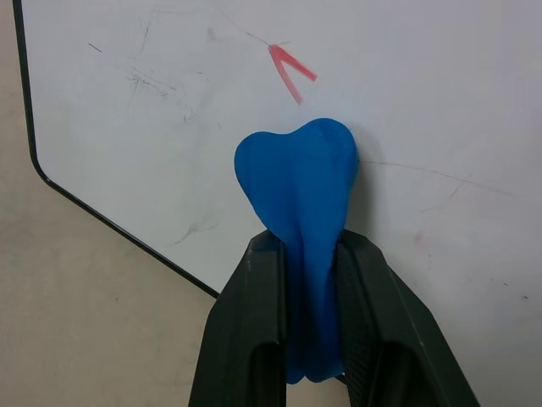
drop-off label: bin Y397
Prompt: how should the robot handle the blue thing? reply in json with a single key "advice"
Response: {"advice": "grip it gently around the narrow middle, since it looks soft and could get squashed"}

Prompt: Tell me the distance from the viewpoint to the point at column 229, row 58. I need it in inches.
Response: 4.5 in

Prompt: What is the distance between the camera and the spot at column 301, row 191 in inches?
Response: 3.5 in

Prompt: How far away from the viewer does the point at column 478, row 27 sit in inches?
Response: 3.2 in

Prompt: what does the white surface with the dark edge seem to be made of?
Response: it looks like a smooth, coated board or laminate, a bit like a whiteboard.

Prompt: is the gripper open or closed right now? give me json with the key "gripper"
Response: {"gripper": "closed around an object"}

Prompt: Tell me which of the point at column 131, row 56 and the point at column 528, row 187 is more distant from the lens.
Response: The point at column 131, row 56

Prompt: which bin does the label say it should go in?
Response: bin Y397

